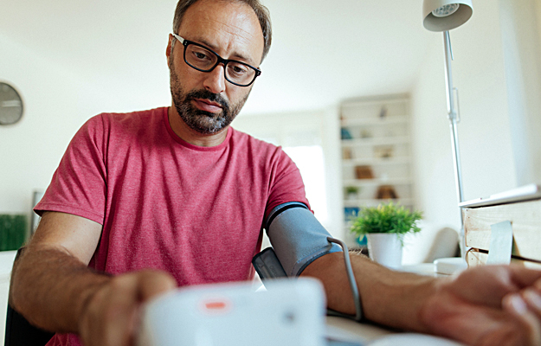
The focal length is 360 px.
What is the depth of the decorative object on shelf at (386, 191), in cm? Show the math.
Edges: (375, 196), (398, 196)
True size ≈ 35.9 cm
Apparent size = 398 - 375 = 23 px
Depth = focal length * true size / apparent size = 360 * 35.9 / 23 = 561.9 cm
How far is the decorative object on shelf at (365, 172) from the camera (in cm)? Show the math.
Edges: (354, 172), (373, 172)
True size ≈ 29.1 cm
Apparent size = 373 - 354 = 19 px
Depth = focal length * true size / apparent size = 360 * 29.1 / 19 = 551.4 cm
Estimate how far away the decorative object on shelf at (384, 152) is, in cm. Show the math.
Edges: (373, 151), (393, 151)
True size ≈ 31.4 cm
Apparent size = 393 - 373 = 20 px
Depth = focal length * true size / apparent size = 360 * 31.4 / 20 = 565.2 cm
